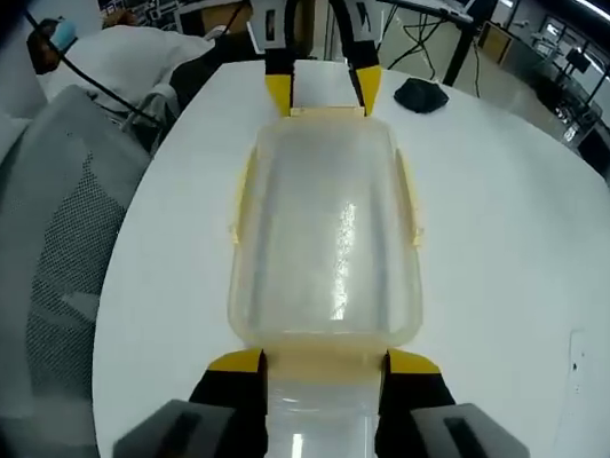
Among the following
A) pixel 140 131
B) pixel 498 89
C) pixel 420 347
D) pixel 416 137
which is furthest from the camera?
pixel 498 89

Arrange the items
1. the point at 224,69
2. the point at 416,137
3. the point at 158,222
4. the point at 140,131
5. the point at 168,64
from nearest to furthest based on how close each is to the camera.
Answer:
the point at 158,222 < the point at 416,137 < the point at 224,69 < the point at 168,64 < the point at 140,131

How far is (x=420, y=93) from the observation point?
0.922 feet

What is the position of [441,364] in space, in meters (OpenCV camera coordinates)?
(0.114, 0.116, 0.157)

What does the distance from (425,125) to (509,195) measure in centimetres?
15.3

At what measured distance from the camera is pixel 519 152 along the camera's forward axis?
275mm

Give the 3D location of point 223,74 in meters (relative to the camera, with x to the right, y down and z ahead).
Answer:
(-0.149, -0.273, 0.348)

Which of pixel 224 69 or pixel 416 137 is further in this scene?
pixel 224 69

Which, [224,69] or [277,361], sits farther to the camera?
[224,69]

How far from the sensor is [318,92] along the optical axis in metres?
0.311

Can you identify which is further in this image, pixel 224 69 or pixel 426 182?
pixel 224 69

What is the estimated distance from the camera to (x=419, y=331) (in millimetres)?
171

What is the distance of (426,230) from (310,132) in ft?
0.463

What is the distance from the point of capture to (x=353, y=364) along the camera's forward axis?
105 millimetres

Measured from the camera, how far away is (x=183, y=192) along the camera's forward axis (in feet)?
0.769

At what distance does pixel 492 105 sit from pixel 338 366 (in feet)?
1.778

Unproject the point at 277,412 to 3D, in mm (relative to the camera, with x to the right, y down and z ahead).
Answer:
(-24, 141, 146)

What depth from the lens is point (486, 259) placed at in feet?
0.646

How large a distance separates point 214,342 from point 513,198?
381 mm

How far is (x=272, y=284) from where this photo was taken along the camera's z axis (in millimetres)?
161

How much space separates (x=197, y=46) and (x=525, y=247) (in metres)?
0.956

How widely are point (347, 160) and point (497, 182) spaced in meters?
0.230

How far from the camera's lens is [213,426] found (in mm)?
46
